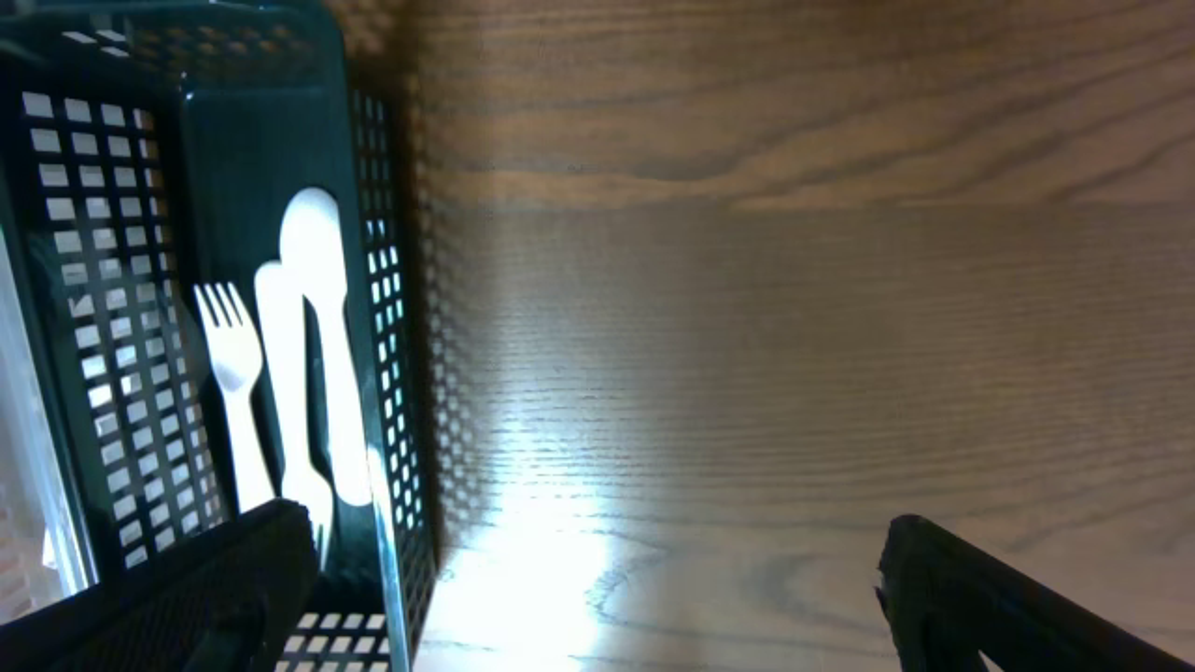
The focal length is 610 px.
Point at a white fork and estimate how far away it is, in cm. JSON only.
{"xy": [234, 348], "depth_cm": 29.4}
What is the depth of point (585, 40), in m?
0.268
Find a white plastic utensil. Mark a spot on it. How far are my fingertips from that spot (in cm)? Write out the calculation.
Where the fingertips would meet: pixel (590, 556), depth ≈ 9.5 cm
White plastic utensil: pixel (309, 241), depth ≈ 28.2 cm
Ahead = object depth - fingertip depth = 28.2 - 9.5 = 18.7 cm
Right of the fingertips ≈ -13.2 cm
Down from the fingertips ≈ -7.8 cm
Straight-line distance = sqrt(ahead^2 + right^2 + down^2) = sqrt(18.7^2 + (-13.2)^2 + (-7.8)^2) = 24.2 cm
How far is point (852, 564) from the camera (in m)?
0.320
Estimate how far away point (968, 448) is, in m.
0.303
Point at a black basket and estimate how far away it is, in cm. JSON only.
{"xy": [183, 112], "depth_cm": 27.4}
